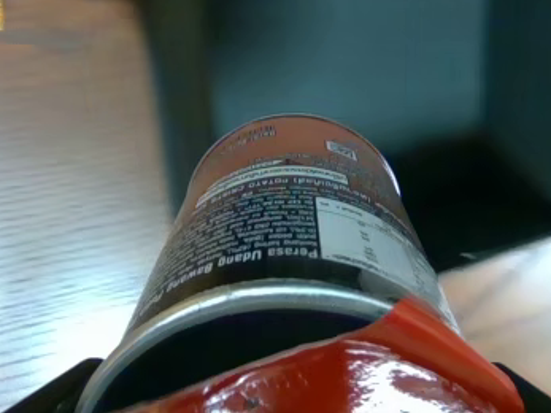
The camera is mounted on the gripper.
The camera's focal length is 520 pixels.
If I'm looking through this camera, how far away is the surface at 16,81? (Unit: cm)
21.6 cm

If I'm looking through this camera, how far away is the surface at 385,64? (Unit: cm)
28.3 cm

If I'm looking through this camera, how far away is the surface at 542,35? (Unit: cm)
26.4 cm

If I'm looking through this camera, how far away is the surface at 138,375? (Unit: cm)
7.4 cm

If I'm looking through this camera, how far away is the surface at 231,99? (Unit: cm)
25.3 cm

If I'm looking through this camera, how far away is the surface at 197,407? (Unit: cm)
6.9 cm

